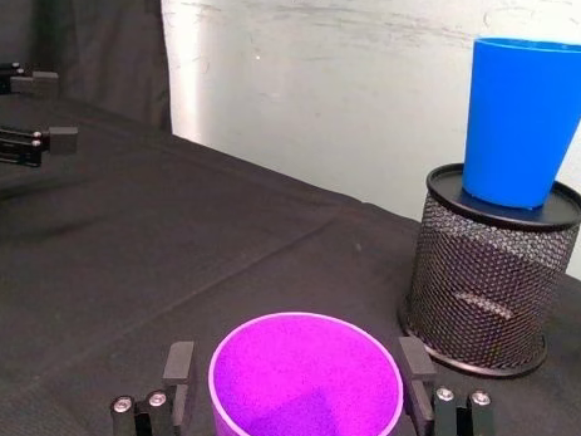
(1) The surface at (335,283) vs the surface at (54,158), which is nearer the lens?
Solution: the surface at (335,283)
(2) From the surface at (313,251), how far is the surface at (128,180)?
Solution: roughly 22.3 cm
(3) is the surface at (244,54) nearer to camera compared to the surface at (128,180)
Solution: no
